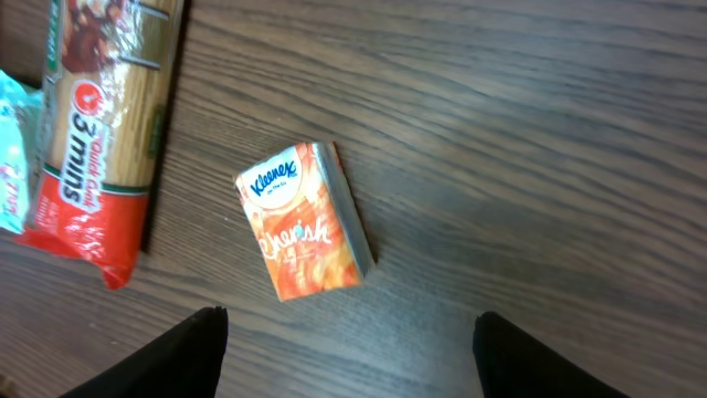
Prompt: From the camera's view, which of the two is not the leftmost: the crinkly orange-and-white plastic packet at (293, 188) or the mint-green packet at (20, 103)?
A) the mint-green packet
B) the crinkly orange-and-white plastic packet
Response: B

Prompt: If a robot asked for the item further right, in the camera's view, chose wrongly, which did it take, the crinkly orange-and-white plastic packet at (293, 188) or the mint-green packet at (20, 103)?
A) the crinkly orange-and-white plastic packet
B) the mint-green packet
Response: B

